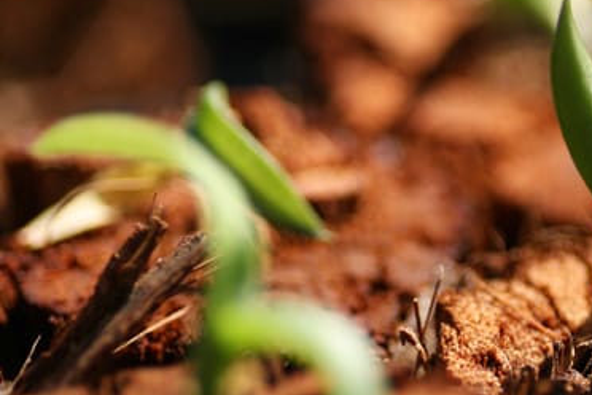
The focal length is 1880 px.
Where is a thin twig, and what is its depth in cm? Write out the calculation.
Location: (113, 309)
Edges: (18, 394), (193, 234)
Apparent size = √((193 - 18)² + (394 - 234)²) = 237 px
True size ≈ 2.0 cm
Depth = focal length × true size / apparent size = 1880 × 2.0 / 237 = 15.9 cm
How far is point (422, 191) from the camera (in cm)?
22.4
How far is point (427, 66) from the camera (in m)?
0.271
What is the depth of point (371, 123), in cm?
25.2
